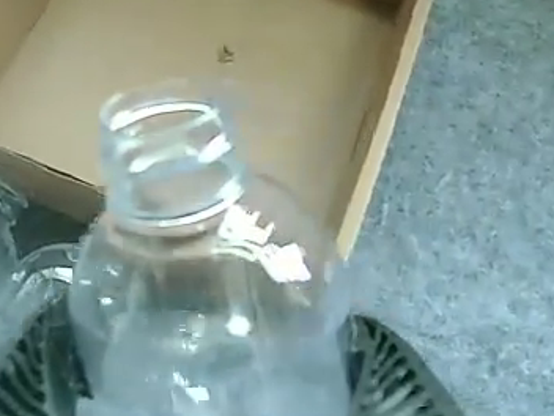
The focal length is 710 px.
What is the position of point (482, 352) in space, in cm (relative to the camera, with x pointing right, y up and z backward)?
(7.2, -5.0, -25.5)

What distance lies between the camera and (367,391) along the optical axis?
10.3cm

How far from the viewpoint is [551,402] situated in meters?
0.25

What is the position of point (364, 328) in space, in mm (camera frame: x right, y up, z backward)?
(14, -20, -118)

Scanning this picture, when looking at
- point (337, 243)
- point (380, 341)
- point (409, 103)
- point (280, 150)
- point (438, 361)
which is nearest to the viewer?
point (380, 341)

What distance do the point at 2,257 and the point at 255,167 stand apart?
3.81 inches

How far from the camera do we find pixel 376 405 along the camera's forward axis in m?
0.10

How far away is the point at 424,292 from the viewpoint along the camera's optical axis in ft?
0.86

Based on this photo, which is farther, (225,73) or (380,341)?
(225,73)

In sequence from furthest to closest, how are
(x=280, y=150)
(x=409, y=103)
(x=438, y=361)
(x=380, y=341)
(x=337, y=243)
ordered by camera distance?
(x=409, y=103) > (x=280, y=150) > (x=438, y=361) > (x=337, y=243) > (x=380, y=341)

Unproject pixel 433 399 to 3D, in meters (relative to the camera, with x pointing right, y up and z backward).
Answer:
(0.022, -0.026, -0.100)

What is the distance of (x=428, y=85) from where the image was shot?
0.994 feet

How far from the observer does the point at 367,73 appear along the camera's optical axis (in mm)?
297

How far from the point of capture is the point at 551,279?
271 mm

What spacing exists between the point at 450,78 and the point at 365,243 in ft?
0.29

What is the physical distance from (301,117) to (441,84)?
6.6cm

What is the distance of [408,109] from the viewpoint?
296 millimetres

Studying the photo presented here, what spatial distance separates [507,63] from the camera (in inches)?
12.40

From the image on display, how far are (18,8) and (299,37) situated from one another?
0.376 ft

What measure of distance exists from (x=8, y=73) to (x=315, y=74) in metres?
0.12

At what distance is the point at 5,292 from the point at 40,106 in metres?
0.07

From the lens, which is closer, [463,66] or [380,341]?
[380,341]

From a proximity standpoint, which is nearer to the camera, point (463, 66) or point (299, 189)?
point (299, 189)
